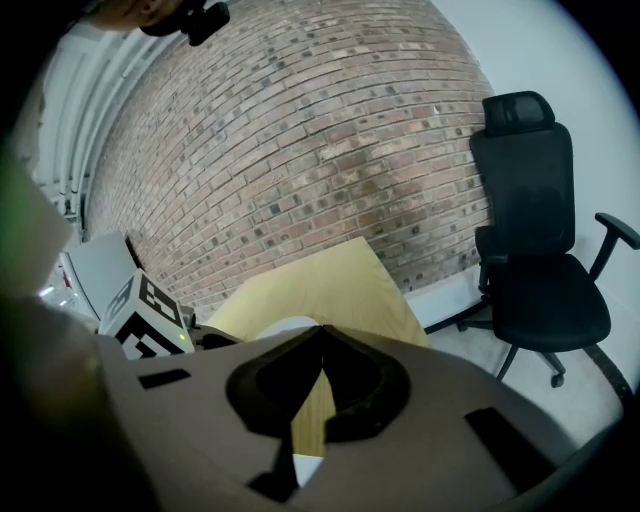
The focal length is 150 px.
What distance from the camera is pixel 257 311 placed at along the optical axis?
1.263ft

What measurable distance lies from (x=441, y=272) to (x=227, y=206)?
43.57 inches

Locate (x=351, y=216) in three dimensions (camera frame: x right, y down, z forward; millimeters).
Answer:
(121, -140, 599)

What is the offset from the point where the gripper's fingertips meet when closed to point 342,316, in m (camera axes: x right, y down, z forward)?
(0.043, 0.063, 0.144)

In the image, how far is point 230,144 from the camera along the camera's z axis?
1.675 feet

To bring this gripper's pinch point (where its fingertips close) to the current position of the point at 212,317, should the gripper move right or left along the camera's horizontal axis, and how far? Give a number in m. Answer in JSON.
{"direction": "left", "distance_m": 0.397}

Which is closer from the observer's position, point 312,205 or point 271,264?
point 312,205

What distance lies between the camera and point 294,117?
1.536 feet

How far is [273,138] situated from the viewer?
503 millimetres

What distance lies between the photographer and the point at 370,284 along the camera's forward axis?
30.1 cm

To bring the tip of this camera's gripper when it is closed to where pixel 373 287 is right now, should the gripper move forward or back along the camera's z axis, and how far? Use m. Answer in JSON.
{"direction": "forward", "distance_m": 0.180}

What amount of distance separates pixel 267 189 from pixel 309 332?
615mm

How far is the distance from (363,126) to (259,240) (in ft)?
2.129

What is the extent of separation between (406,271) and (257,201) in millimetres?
758

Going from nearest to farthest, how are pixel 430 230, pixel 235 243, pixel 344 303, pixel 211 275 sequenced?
pixel 344 303, pixel 430 230, pixel 235 243, pixel 211 275

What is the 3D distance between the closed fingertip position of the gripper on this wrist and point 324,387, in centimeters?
12.0

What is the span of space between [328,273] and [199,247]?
751 millimetres

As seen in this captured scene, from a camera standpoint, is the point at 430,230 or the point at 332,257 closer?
the point at 332,257

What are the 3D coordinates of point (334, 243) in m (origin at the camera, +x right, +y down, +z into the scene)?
(0.055, -0.031, 0.645)

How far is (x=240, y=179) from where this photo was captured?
1.860 ft

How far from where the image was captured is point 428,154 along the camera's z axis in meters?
0.479

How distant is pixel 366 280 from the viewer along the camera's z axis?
318 mm

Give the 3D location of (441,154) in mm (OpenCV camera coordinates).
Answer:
(505, -406, 470)

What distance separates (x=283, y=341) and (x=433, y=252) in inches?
30.86

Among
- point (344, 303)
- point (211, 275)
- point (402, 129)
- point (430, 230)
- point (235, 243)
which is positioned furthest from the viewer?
point (211, 275)

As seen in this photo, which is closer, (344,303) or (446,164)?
(344,303)

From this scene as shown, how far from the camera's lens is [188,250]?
71.3cm
